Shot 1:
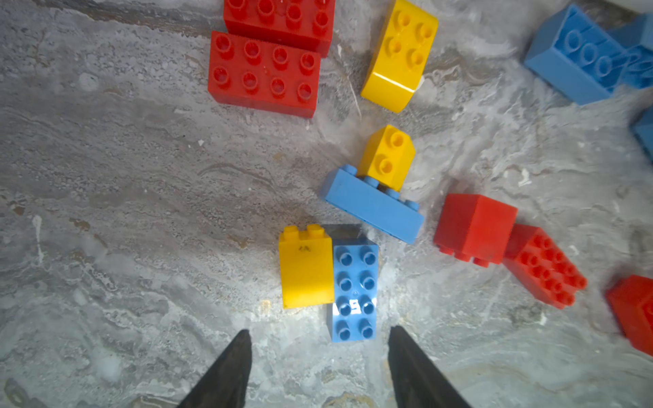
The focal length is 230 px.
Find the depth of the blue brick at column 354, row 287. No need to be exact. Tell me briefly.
6 inches, roughly.
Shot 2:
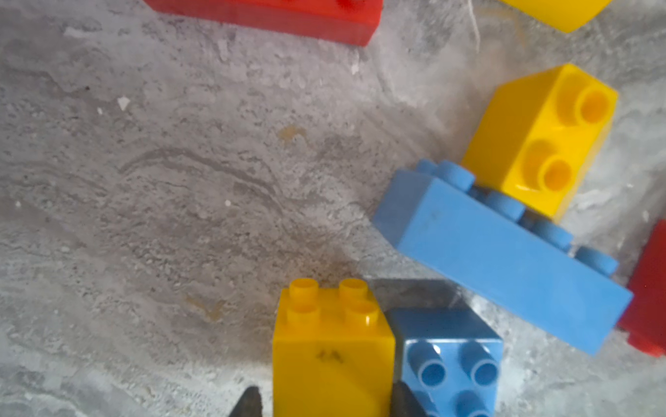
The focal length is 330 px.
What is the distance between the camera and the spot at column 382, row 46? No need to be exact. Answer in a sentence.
It's roughly 4 inches from the lens.
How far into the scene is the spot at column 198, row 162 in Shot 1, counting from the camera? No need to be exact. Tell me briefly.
Maybe 6 inches.
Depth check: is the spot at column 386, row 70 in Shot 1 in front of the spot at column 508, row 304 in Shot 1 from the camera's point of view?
yes
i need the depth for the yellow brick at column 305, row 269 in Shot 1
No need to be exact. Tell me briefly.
Somewhere near 5 inches.
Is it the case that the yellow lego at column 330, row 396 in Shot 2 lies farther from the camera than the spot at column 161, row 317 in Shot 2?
no
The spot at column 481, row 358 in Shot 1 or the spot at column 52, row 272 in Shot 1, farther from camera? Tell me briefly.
The spot at column 481, row 358 in Shot 1, by depth.
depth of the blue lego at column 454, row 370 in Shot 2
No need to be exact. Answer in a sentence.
I'd estimate 4 inches.
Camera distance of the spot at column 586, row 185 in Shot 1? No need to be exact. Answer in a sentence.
The camera is 8 inches from the spot at column 586, row 185 in Shot 1.
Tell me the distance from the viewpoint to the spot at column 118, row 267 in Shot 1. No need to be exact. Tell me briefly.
6 inches from the camera.
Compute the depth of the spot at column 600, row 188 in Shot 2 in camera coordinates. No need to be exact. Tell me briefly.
Somewhere near 5 inches.
